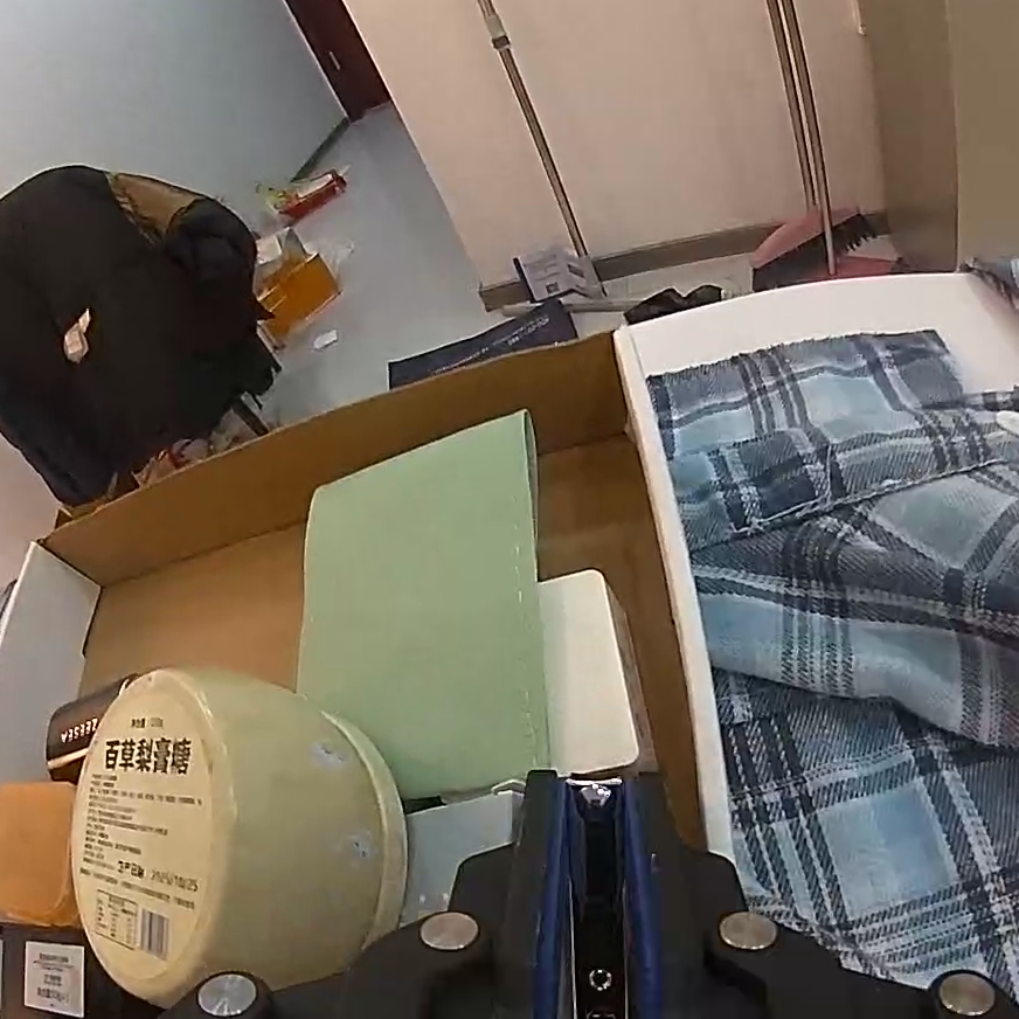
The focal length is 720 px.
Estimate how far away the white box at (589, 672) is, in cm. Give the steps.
Actual size ≈ 1.9 cm
Edge pixels: (545, 677), (632, 668)
Size in the image = √((632 - 545)² + (677 - 668)²) = 87 px
Distance from the camera = focal length · actual size / size in the image = 720 · 1.9 / 87 = 15.7 cm
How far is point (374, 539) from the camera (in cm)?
18.1
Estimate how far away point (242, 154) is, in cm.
240.8
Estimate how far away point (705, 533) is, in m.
0.186
